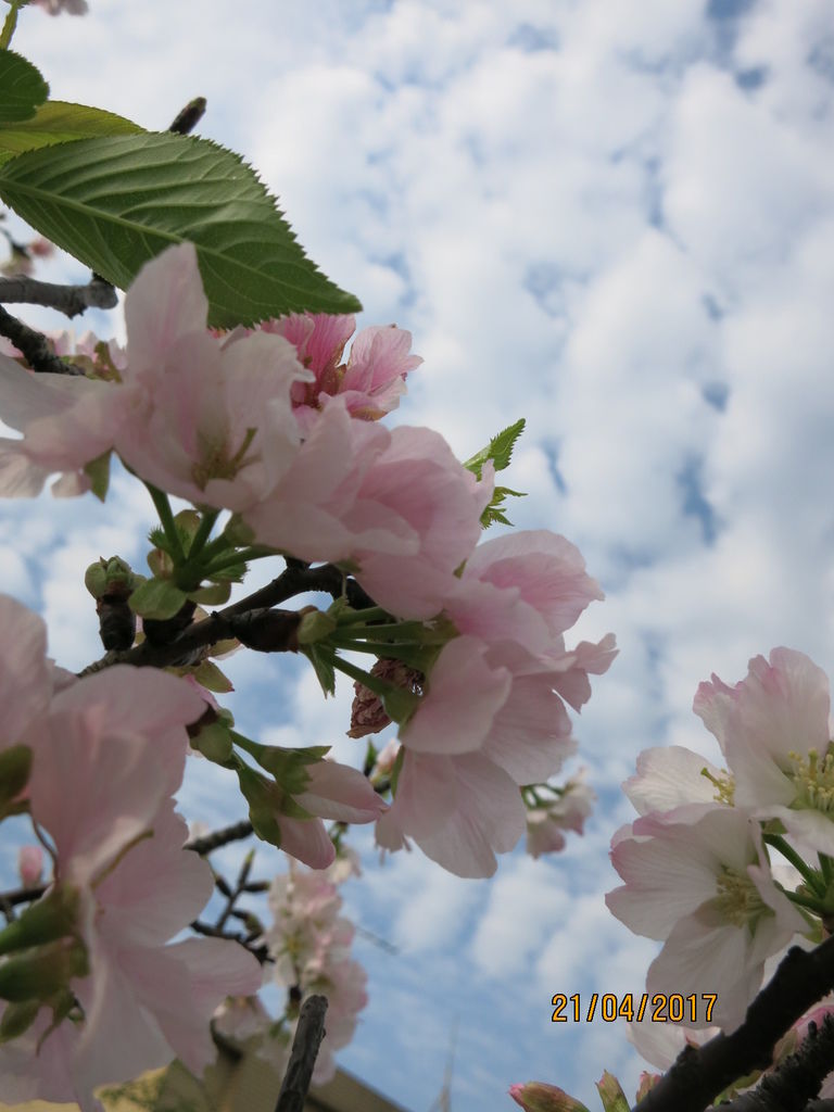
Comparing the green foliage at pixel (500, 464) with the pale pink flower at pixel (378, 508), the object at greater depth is the green foliage.
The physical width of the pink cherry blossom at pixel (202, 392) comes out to 3.9 centimeters.
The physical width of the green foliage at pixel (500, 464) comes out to 1.3 centimeters.
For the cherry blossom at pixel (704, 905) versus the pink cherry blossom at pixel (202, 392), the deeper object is the cherry blossom.
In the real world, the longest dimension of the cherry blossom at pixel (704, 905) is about 4.2 centimeters.
